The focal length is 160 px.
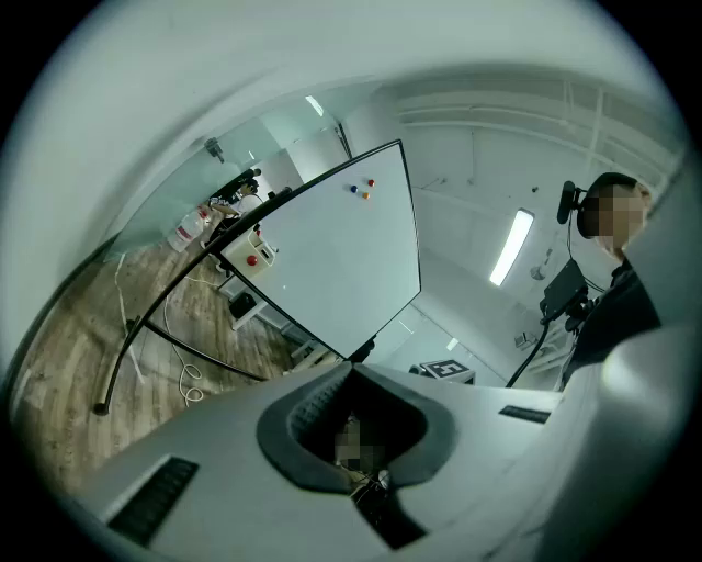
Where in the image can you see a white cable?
(180, 380)

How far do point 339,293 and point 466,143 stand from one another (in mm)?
2561

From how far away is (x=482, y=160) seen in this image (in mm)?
1560

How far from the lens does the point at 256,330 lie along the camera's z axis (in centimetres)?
199.8

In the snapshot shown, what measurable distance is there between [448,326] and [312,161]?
14.546ft

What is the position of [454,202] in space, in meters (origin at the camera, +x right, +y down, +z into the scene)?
(1.726, -1.295, 2.358)

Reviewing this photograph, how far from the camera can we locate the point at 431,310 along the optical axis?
326.4 centimetres

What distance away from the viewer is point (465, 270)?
3163 millimetres

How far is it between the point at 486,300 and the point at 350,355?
3.094 meters

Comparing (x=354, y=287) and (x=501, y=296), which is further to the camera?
(x=501, y=296)

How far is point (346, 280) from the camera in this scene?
0.847 metres

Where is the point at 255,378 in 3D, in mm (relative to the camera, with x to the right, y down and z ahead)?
(-583, 597, 838)

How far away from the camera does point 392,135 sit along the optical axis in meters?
1.859

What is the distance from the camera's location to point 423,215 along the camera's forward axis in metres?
3.163

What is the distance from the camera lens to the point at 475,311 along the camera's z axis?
2.828m

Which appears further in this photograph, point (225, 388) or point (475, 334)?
point (475, 334)

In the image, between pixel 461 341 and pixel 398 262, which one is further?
pixel 461 341

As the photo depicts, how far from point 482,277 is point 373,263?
10.337ft
